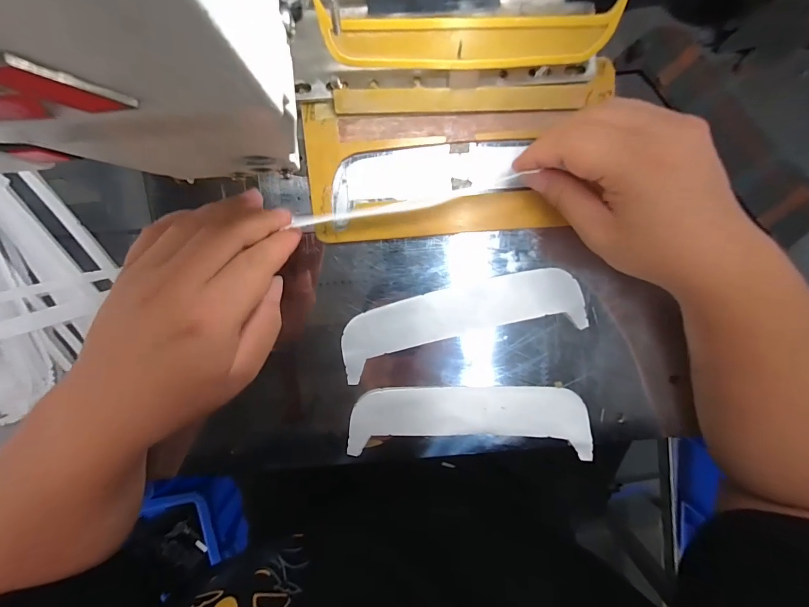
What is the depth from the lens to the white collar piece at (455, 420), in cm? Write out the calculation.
Edge pixels: (350, 419), (589, 423)
Real size across the line of sight: about 19.7 cm
Size in pixels = sqrt((589 - 350)^2 + (423 - 419)^2) = 239 px
Focal length: about 360 px
Depth = focal length * real size / size in pixels = 360 * 19.7 / 239 = 29.7 cm
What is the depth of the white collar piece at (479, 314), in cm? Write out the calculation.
Edge pixels: (342, 351), (582, 291)
Real size across the line of sight: about 19.8 cm
Size in pixels = sqrt((582 - 342)^2 + (351 - 291)^2) = 247 px
Depth = focal length * real size / size in pixels = 360 * 19.8 / 247 = 28.9 cm
